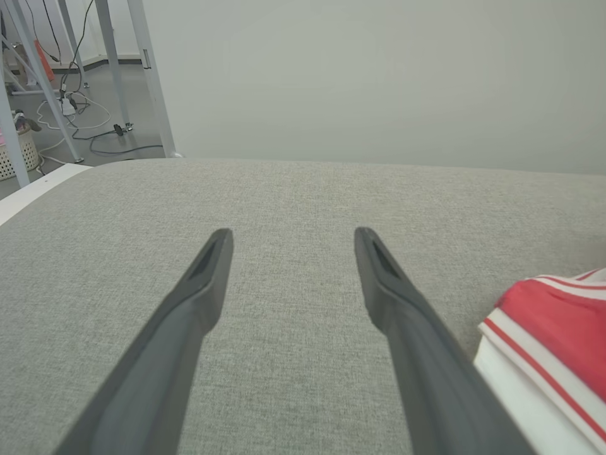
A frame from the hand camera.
[INFO] the point at (335,407) distance from viewpoint: 16.4 centimeters
[INFO] d(the point at (346,365), the point at (335,407)): 2.4 centimeters
[INFO] the point at (595,254) depth: 25.8 centimeters
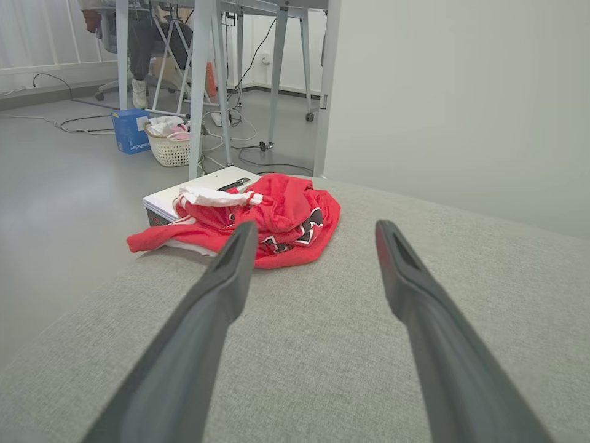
[INFO] the point at (108,61) distance from viewpoint: 251.6 centimeters
[INFO] d(the point at (244,56), the point at (441,234)): 302.0 centimeters
[INFO] the point at (441,234) depth: 37.7 centimeters
